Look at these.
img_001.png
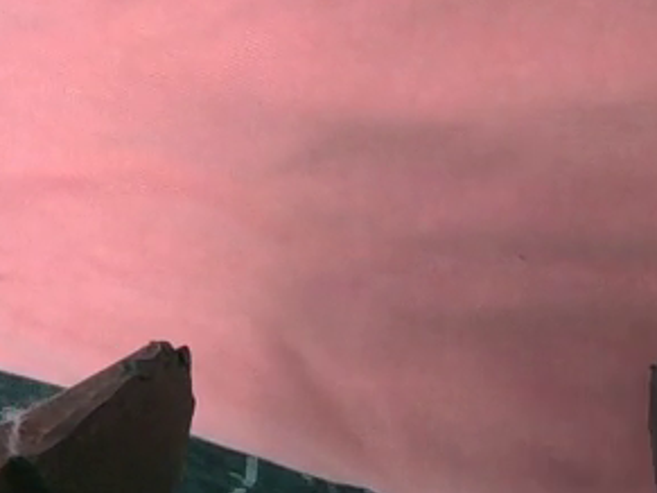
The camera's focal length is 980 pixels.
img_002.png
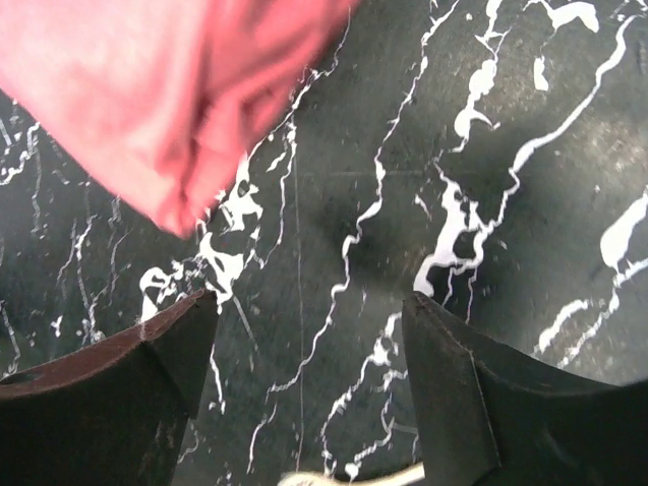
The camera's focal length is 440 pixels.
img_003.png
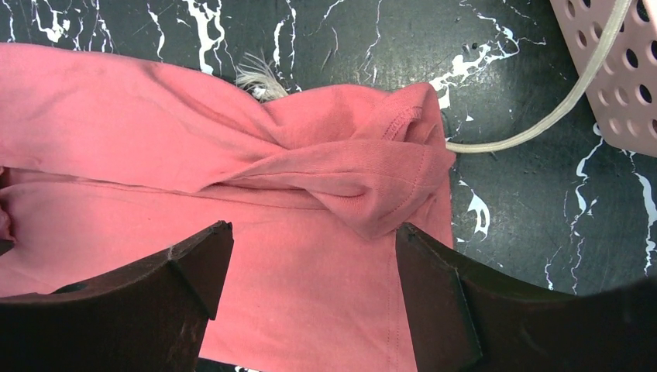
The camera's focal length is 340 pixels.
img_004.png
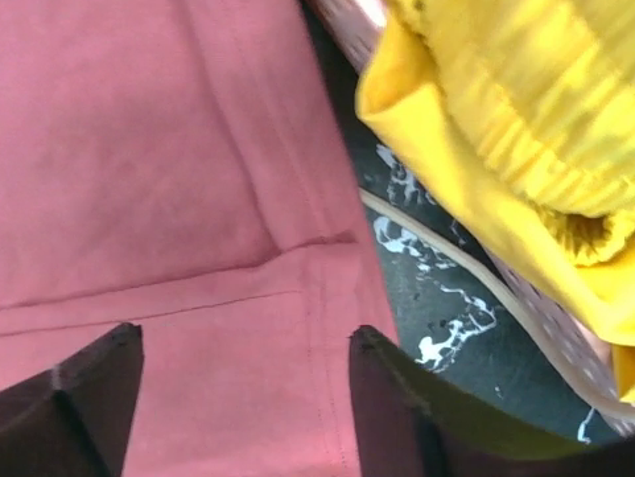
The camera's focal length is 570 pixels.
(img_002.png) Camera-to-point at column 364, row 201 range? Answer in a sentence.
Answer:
Judging by eye, the point at column 364, row 201 is 192 millimeters from the camera.
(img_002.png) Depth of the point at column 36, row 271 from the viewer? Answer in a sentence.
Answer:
Along the camera's viewing axis, the point at column 36, row 271 is 292 millimeters out.
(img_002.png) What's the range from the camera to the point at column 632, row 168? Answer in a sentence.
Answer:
From where the picture was taken, the point at column 632, row 168 is about 150 millimeters away.
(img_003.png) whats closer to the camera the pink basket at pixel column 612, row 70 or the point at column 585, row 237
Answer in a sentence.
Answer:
For the pink basket at pixel column 612, row 70 versus the point at column 585, row 237, closer to the camera is the pink basket at pixel column 612, row 70.
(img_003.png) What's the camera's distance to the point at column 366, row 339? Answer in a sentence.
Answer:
The estimated depth of the point at column 366, row 339 from the camera is 239 millimeters.
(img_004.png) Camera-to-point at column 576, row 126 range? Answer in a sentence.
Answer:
The depth of the point at column 576, row 126 is 102 millimeters.
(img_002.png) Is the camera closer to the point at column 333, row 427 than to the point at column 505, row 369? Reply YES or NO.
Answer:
NO
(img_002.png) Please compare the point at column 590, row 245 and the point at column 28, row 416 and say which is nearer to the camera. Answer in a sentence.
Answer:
Weighing the point at column 590, row 245 against the point at column 28, row 416 for camera distance, the nearer is the point at column 28, row 416.
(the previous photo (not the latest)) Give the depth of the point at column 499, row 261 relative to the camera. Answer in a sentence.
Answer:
Seen from the camera, the point at column 499, row 261 lies at a depth of 209 millimeters.
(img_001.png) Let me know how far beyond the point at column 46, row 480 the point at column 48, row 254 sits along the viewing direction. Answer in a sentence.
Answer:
Relative to the point at column 46, row 480, the point at column 48, row 254 is further back by 108 millimeters.
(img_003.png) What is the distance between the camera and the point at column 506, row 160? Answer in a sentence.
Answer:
Relative to the camera, the point at column 506, row 160 sits at a depth of 196 millimeters.
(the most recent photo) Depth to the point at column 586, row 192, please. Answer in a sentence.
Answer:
The camera is separated from the point at column 586, row 192 by 112 millimeters.
